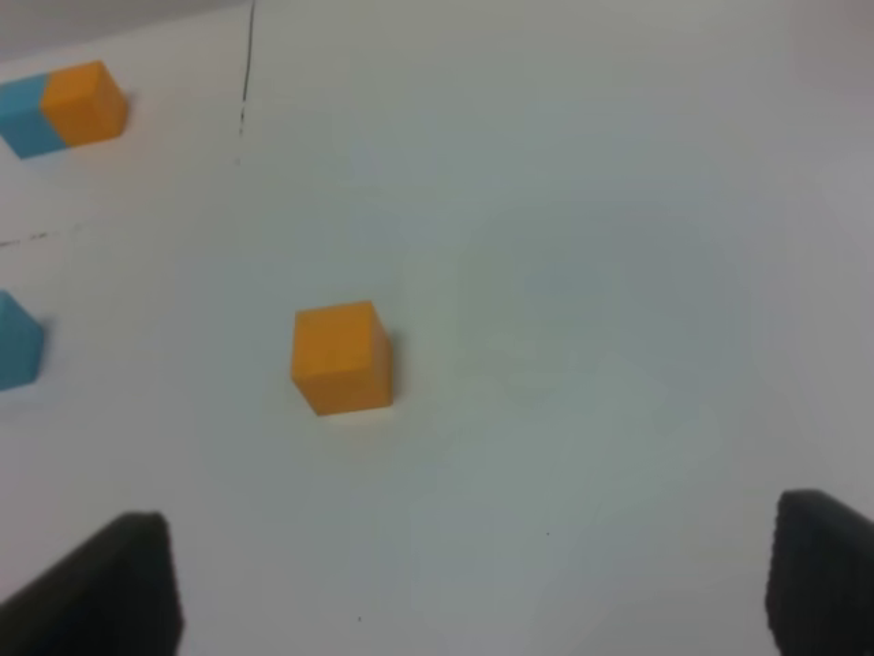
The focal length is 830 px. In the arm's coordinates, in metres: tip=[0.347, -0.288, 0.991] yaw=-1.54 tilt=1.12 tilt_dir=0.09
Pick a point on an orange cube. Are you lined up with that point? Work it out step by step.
Orange cube: pixel (342, 354)
Where the gripper would land, going straight down: below the image
Gap right in the image ~ -0.055 m
Gap up in the image ~ 0.164 m
Image right, in the arm's axes = (cos(yaw), sin(yaw)) = (cos(-1.54), sin(-1.54)) = (0.031, -1.000)
Image up, in the arm's axes = (-sin(yaw), cos(yaw)) = (1.000, 0.031)
Move = gap right * image right + gap up * image up = -0.055 * (0.031, -1.000) + 0.164 * (1.000, 0.031) = (0.162, 0.060) m
Target = tip + move = (0.347, -0.288) + (0.162, 0.060) = (0.509, -0.228) m
Distance to move = sqrt(0.162**2 + 0.060**2) = 0.173 m
Lined up (within 0.02 m)? 0.173 >= 0.02, so no
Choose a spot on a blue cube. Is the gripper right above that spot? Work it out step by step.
Blue cube: pixel (19, 331)
Where the gripper would land, going straight down: below the image
Gap right in the image ~ -0.220 m
Gap up in the image ~ 0.216 m
Image right, in the arm's axes = (cos(yaw), sin(yaw)) = (cos(-1.54), sin(-1.54)) = (0.031, -1.000)
Image up, in the arm's axes = (-sin(yaw), cos(yaw)) = (1.000, 0.031)
Move = gap right * image right + gap up * image up = -0.220 * (0.031, -1.000) + 0.216 * (1.000, 0.031) = (0.209, 0.227) m
Target = tip + move = (0.347, -0.288) + (0.209, 0.227) = (0.556, -0.061) m
Distance to move = sqrt(0.209**2 + 0.227**2) = 0.309 m
Lined up (within 0.02 m)? 0.309 >= 0.02, so no
